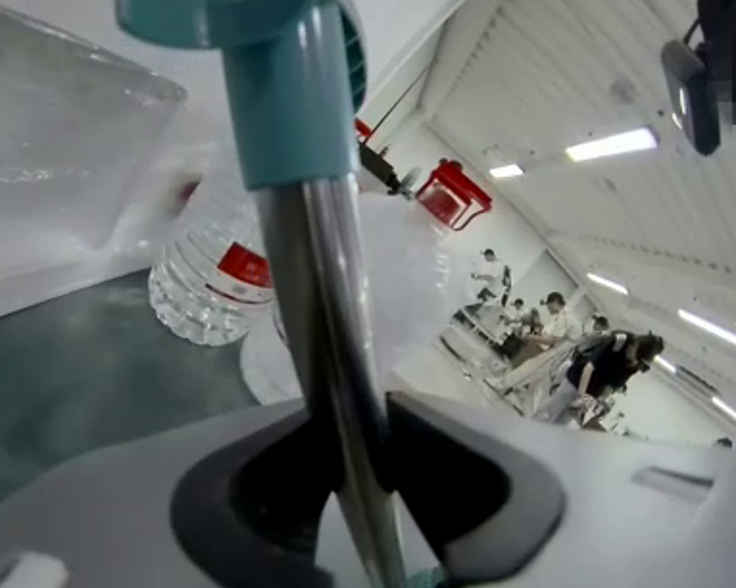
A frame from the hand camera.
Depth reading at the pole @ (319, 285)?
A: 33 mm
B: 135 mm
C: 66 mm
Answer: C
How far is the surface at (87, 329) from where the picture was taken?
A: 1137 mm
B: 635 mm
C: 355 mm
Answer: C
Tell me if the surface at (512, 202) is farther away than the surface at (431, 45).
A: No
B: Yes
Answer: B
Could you work out the distance between the surface at (123, 64) and the pole @ (319, 285)?
A: 170 mm
B: 351 mm
Answer: B
Give the depth of the surface at (373, 83) relative to the camera.
A: 427 mm
B: 1461 mm
C: 644 mm
D: 970 mm
Answer: B
